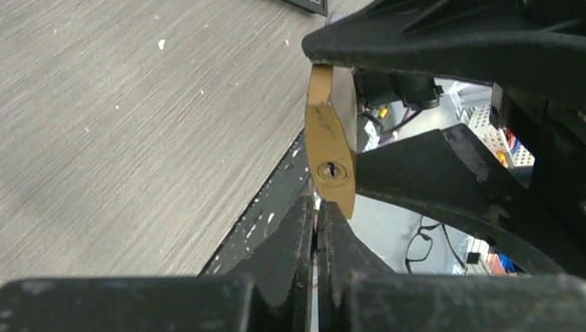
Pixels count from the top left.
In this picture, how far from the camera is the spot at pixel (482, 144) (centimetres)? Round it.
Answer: around 21 cm
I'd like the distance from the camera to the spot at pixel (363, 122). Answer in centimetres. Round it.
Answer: around 67 cm
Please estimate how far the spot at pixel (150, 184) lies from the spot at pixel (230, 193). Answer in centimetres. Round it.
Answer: around 9 cm
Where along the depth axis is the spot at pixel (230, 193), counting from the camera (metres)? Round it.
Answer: around 0.49 m
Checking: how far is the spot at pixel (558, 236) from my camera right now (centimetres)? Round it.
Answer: around 17 cm
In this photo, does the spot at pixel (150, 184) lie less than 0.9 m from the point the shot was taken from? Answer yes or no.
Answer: yes
